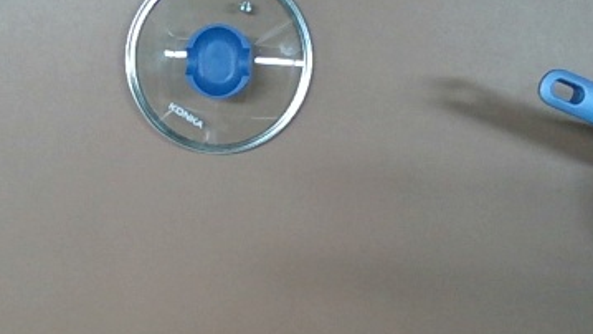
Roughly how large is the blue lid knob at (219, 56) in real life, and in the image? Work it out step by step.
Actual size ≈ 6.0 cm
Endpoints: (219, 25), (219, 98)
Size in the image = 98 - 25 = 73 px
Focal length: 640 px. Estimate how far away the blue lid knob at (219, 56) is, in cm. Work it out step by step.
Distance from the camera = focal length · actual size / size in the image = 640 · 6.0 / 73 = 52.6 cm
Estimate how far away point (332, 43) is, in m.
0.596
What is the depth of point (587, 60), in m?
0.596
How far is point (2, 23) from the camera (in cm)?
59.4
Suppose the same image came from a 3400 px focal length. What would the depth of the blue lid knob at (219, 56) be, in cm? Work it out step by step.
Distance from the camera = focal length · actual size / size in the image = 3400 · 6.0 / 73 = 279.5 cm
